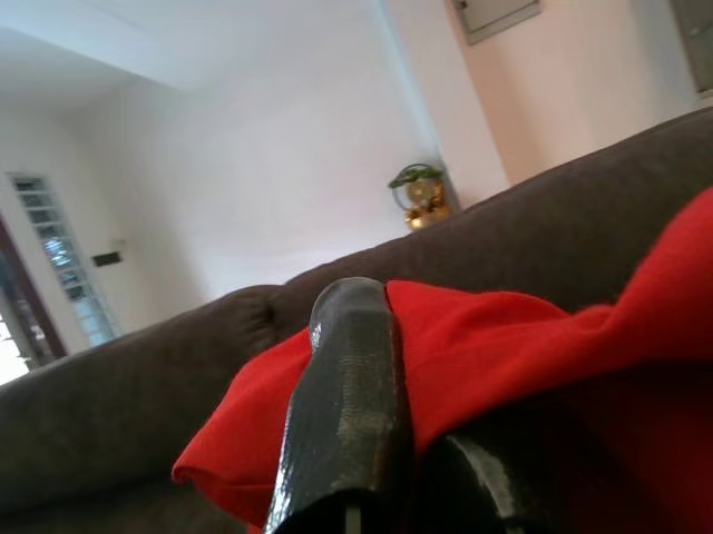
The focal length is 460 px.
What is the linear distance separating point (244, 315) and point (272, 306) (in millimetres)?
46

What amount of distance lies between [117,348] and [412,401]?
0.774 m

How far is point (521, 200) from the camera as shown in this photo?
20.78 inches

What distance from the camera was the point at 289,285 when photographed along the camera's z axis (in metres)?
0.642

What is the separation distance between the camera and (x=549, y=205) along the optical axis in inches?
20.09

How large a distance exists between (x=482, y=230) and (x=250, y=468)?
49.0cm

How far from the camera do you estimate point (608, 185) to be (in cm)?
49.3

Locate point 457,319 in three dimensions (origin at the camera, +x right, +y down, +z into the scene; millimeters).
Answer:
(15, 8, 69)

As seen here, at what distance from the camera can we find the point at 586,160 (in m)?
0.524

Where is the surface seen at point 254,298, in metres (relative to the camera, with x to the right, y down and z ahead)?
(-0.157, 0.049, 0.668)

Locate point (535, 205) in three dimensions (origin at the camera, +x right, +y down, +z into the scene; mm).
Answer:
(199, -69, 517)

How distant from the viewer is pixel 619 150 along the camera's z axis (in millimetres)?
511

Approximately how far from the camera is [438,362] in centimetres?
6.2

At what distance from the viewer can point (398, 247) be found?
575 mm

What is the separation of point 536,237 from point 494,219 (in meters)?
0.052

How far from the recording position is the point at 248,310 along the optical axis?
25.65 inches
